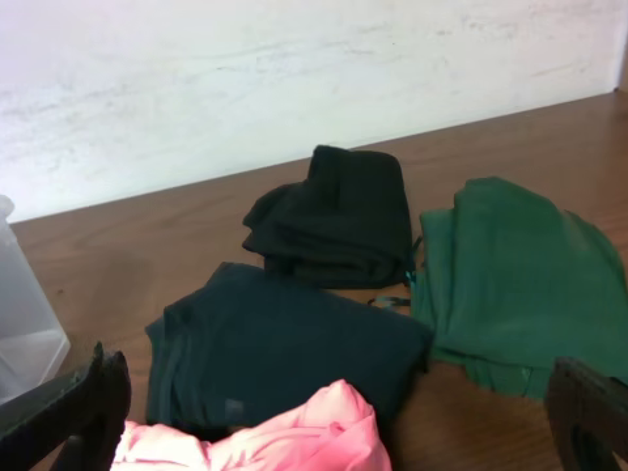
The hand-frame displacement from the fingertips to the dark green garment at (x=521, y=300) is 4.5in to the right, 3.0in down and 5.9in forward.
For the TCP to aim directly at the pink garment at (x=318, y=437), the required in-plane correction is 0.4in to the left and 4.1in down.
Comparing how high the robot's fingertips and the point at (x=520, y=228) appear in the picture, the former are lower.
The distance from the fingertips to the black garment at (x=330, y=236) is 9.9in.
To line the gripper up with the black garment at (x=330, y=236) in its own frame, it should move 0.3in to the left and 2.9in down.
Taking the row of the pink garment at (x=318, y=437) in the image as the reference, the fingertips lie above it.
